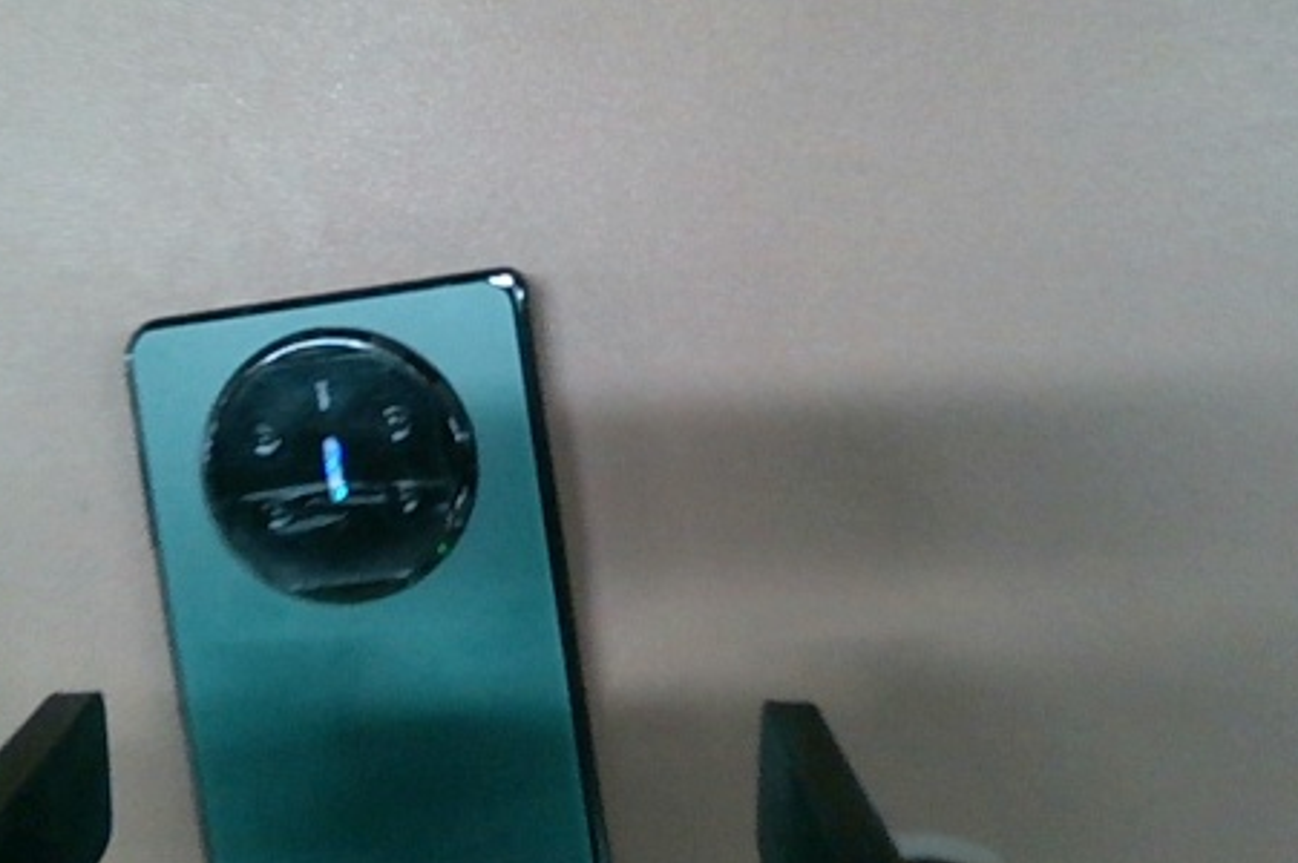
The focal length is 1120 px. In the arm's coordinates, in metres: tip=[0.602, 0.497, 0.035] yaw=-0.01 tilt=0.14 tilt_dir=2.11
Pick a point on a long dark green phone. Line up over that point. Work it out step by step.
Long dark green phone: at (341, 447)
Where the gripper would land: (461, 680)
Error right in the picture ≈ -0.019 m
Error up in the picture ≈ 0.040 m
Picture right, in the arm's axes = (cos(yaw), sin(yaw)) = (cos(-0.01), sin(-0.01)) = (1.000, -0.010)
Picture up, in the arm's axes = (-sin(yaw), cos(yaw)) = (0.010, 1.000)
Move = error right * picture right + error up * picture up = -0.019 * (1.000, -0.010) + 0.040 * (0.010, 1.000) = (-0.019, 0.040) m
Target = tip + move = (0.602, 0.497) + (-0.019, 0.040) = (0.583, 0.537) m
Distance to move = sqrt((-0.019)^2 + 0.040^2) = 0.044 m
Lined up to begin with (within 0.02 m)? 0.044 >= 0.02, so no
